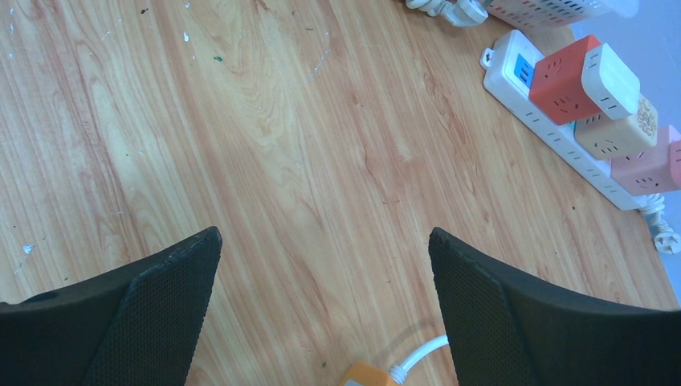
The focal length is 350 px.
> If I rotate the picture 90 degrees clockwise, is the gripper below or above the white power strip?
Above.
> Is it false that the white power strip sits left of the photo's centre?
Yes.
